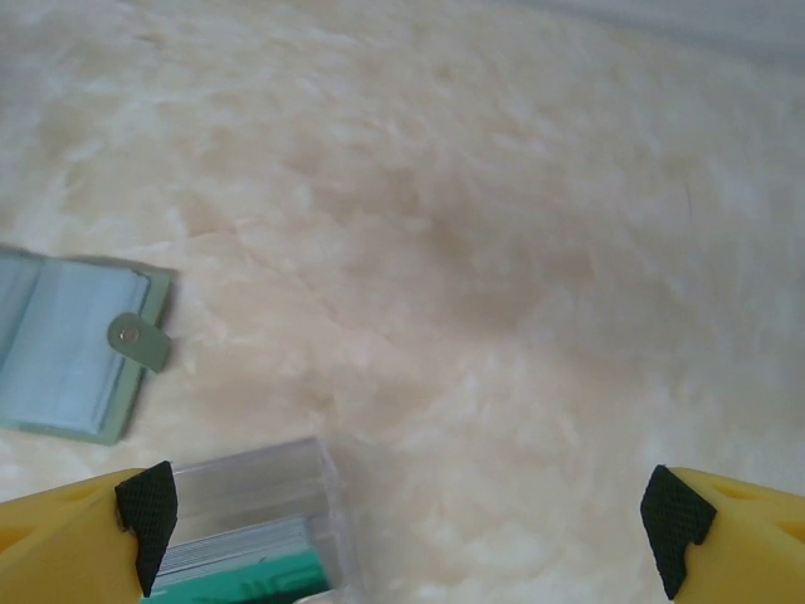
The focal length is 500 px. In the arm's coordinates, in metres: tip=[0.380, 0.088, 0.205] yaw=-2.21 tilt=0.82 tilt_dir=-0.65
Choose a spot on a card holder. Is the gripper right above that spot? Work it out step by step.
Card holder: pixel (82, 339)
Going straight down, the gripper lands at: (398, 498)
Offset right in the picture ~ -0.188 m
Offset up in the picture ~ 0.088 m
Picture right, in the arm's axes = (cos(yaw), sin(yaw)) = (cos(-2.21), sin(-2.21)) = (-0.597, -0.803)
Picture up, in the arm's axes = (-sin(yaw), cos(yaw)) = (0.803, -0.597)
Move = offset right * picture right + offset up * picture up = -0.188 * (-0.597, -0.803) + 0.088 * (0.803, -0.597) = (0.183, 0.098) m
Target = tip + move = (0.380, 0.088) + (0.183, 0.098) = (0.563, 0.186) m
Length of the move = sqrt(0.183**2 + 0.098**2) = 0.208 m
Lined up (within 0.02 m)? 0.208 >= 0.02, so no
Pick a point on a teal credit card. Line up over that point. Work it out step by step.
Teal credit card: pixel (286, 579)
Going straight down, the gripper lands at: (398, 498)
Offset right in the picture ~ -0.050 m
Offset up in the picture ~ -0.033 m
Picture right, in the arm's axes = (cos(yaw), sin(yaw)) = (cos(-2.21), sin(-2.21)) = (-0.597, -0.803)
Picture up, in the arm's axes = (-sin(yaw), cos(yaw)) = (0.803, -0.597)
Move = offset right * picture right + offset up * picture up = -0.050 * (-0.597, -0.803) + (-0.033) * (0.803, -0.597) = (0.003, 0.060) m
Target = tip + move = (0.380, 0.088) + (0.003, 0.060) = (0.383, 0.148) m
Length of the move = sqrt(0.003**2 + 0.060**2) = 0.060 m
Lined up before moving (within 0.02 m)? 0.060 >= 0.02, so no
